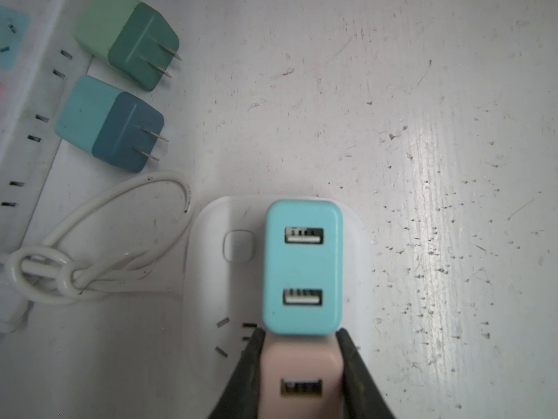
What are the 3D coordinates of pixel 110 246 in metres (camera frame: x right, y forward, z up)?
(-0.113, 0.171, -0.023)

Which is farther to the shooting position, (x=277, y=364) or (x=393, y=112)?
(x=393, y=112)

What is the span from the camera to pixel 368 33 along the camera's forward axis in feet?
0.499

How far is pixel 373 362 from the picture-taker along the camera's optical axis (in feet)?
0.463

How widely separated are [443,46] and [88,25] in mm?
226

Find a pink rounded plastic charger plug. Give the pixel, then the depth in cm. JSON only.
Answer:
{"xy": [301, 366], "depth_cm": 7.1}

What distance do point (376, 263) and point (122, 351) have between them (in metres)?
0.174

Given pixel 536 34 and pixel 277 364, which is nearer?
pixel 277 364

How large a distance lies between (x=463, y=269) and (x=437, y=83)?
0.366ft

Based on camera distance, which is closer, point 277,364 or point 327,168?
point 277,364

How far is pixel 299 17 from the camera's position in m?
0.160

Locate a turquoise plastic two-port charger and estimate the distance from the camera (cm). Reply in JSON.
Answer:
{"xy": [302, 266], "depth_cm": 7.5}

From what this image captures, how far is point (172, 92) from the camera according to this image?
0.171 m

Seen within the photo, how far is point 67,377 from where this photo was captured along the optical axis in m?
0.171

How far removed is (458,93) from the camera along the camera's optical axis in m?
0.141

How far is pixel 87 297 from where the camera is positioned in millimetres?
159

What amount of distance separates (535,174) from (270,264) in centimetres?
17.5

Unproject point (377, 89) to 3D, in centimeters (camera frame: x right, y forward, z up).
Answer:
(6.6, 14.9, 7.4)

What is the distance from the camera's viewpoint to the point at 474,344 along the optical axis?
0.435ft
